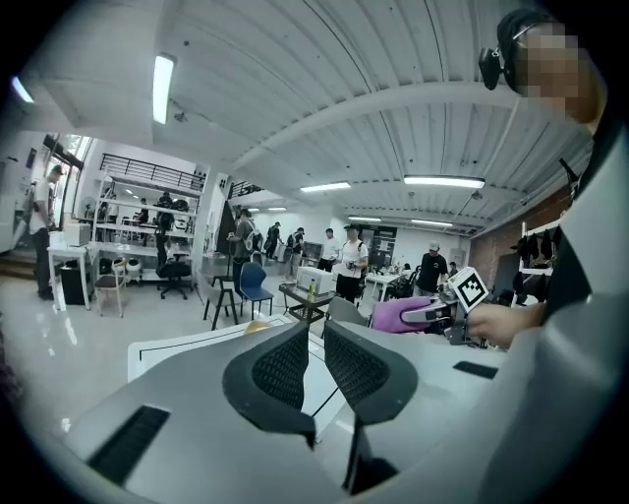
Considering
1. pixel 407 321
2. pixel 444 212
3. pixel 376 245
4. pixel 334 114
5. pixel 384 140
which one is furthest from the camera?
pixel 376 245

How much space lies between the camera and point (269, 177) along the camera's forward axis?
400.3cm

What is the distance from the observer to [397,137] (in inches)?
65.00

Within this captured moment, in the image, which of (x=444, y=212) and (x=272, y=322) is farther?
(x=444, y=212)

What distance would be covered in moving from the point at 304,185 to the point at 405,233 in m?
4.052

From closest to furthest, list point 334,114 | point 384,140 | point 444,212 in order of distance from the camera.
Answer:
point 334,114 → point 384,140 → point 444,212

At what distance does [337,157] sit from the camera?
2.598 m

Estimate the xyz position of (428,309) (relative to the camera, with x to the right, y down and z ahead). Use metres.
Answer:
(0.241, 0.124, 0.258)

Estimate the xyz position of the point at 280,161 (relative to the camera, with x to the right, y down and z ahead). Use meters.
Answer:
(-0.771, -2.036, 3.054)

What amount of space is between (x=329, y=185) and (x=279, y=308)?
2.674 m

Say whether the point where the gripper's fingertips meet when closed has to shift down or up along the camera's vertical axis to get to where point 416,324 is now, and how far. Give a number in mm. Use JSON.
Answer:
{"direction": "down", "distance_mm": 112}

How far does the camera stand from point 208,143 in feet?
7.501

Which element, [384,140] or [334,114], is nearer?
[334,114]

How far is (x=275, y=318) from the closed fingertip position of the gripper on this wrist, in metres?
0.875

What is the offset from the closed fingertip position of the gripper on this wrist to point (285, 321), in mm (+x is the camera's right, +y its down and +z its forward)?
(-186, 380, 747)

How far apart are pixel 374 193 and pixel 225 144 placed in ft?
12.603

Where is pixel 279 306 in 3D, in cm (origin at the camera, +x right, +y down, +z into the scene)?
(-68.2, 108.9, 277.4)

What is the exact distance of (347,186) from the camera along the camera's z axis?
2.806m

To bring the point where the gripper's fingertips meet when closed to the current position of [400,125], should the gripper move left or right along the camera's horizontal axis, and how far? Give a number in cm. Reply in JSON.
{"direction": "right", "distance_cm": 110.5}

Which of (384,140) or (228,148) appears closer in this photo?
(384,140)

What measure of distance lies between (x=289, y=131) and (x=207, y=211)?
2470mm

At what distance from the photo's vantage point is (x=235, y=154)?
109.07 inches

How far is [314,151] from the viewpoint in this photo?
8.173 ft

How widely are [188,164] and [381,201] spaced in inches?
368.84

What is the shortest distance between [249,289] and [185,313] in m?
1.054

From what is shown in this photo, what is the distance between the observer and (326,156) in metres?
2.587

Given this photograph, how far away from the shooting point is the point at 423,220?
12.964 ft
